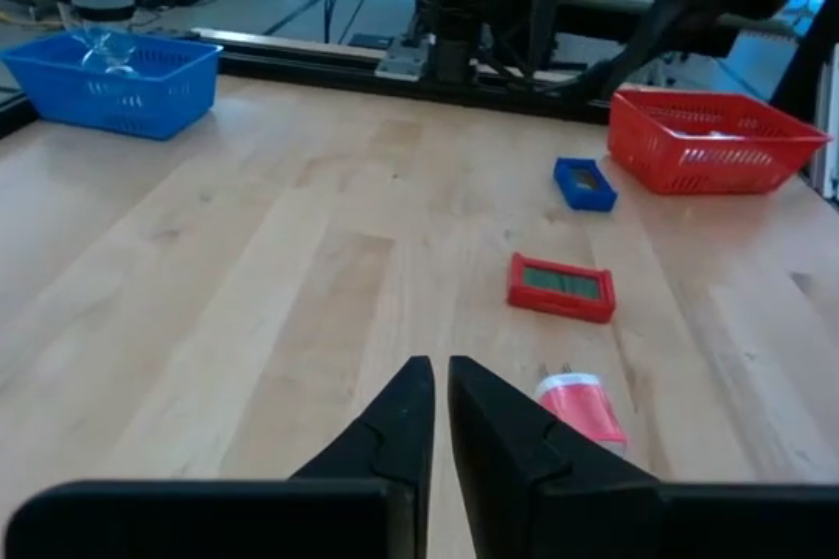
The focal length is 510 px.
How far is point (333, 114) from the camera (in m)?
0.515
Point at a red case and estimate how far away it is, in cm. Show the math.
Location: (530, 297)
Opposite edges: (509, 278), (614, 299)
Span in the image = sqrt((614 - 509)^2 + (299 - 278)^2) = 107 px
Physical span ≈ 6.2 cm
Distance = focal length * physical span / span in the image = 510 * 6.2 / 107 = 29.6 cm
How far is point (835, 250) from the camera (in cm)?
38.4
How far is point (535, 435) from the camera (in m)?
0.069
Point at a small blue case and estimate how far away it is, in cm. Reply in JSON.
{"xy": [589, 199], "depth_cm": 39.8}
